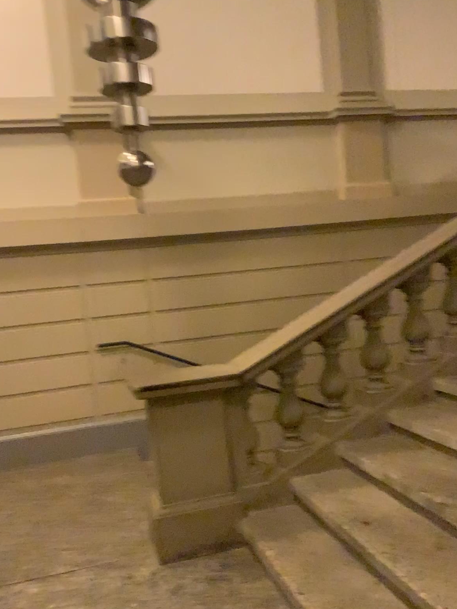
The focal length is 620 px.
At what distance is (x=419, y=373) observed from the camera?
3.81m

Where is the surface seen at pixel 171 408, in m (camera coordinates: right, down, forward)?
(-0.31, 0.56, 3.34)

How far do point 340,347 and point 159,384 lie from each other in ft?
3.67

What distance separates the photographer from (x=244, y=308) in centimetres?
372

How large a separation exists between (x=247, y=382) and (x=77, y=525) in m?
1.47

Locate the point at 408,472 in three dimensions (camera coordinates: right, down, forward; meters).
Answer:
(0.88, 0.83, 3.00)

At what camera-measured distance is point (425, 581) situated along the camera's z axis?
224cm

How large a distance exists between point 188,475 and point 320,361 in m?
1.01

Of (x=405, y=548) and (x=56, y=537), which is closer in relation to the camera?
(x=405, y=548)

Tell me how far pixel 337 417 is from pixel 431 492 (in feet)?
3.27

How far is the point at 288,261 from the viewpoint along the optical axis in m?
3.72

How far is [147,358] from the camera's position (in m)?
3.67

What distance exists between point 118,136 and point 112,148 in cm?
8

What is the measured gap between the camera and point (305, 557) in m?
2.82

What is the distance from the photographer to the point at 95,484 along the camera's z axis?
4.63m

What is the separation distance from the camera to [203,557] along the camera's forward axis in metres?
3.24

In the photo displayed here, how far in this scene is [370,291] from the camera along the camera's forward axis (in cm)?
370

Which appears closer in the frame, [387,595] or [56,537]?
[387,595]

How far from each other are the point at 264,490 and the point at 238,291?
117cm

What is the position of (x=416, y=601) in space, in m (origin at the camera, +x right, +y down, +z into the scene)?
(0.66, 1.05, 2.15)
